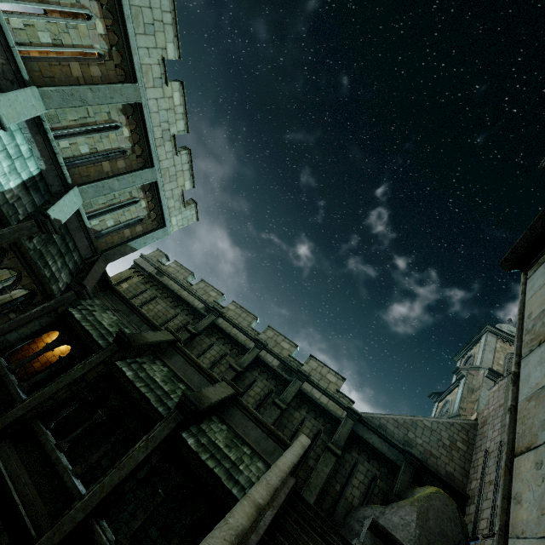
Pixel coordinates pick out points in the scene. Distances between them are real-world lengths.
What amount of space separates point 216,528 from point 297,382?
1026 cm

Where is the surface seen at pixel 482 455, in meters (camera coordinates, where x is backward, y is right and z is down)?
(-11.58, 8.92, 7.76)

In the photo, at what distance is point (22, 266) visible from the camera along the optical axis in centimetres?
937

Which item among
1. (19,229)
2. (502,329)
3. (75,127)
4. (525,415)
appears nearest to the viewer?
(525,415)

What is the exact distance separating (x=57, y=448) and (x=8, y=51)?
1127 cm

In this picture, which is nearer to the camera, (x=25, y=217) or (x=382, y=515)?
(x=25, y=217)

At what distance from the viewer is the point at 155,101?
11.3 m

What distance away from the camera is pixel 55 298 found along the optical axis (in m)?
10.4

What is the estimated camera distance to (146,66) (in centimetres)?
1045

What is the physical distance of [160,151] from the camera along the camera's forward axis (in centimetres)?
1245

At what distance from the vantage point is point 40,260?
959 centimetres

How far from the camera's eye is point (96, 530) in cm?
616

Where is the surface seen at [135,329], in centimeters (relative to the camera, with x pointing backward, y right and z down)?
(-1184, -594, 250)

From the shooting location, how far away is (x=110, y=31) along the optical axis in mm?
9312

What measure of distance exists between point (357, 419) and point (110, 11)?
60.3 ft

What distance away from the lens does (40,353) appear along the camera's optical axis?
973 cm

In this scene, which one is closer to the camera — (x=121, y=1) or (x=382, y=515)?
(x=121, y=1)

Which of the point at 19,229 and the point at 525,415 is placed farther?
the point at 19,229

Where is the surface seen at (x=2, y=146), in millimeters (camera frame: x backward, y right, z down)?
(-7973, -7885, -3675)

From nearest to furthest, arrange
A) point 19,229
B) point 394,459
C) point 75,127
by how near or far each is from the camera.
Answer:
point 19,229, point 75,127, point 394,459

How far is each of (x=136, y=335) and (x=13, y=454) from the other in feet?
14.0

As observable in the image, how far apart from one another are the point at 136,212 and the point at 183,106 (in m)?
5.35

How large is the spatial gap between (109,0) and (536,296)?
44.7 ft
